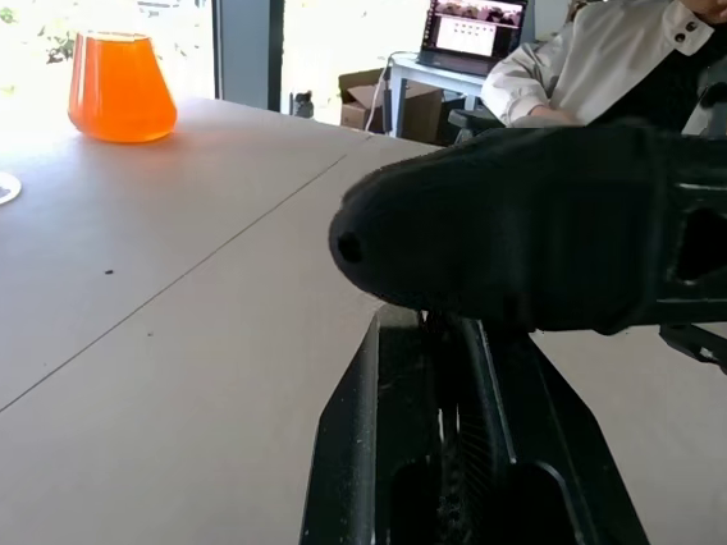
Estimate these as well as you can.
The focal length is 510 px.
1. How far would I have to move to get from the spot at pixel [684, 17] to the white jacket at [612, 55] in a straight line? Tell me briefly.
Around 0.127 meters.
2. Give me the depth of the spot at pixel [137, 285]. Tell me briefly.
About 0.307 meters.
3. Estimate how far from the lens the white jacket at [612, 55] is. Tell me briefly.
About 0.959 meters.
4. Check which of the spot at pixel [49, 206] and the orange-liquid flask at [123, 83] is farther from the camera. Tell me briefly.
That's the orange-liquid flask at [123, 83].
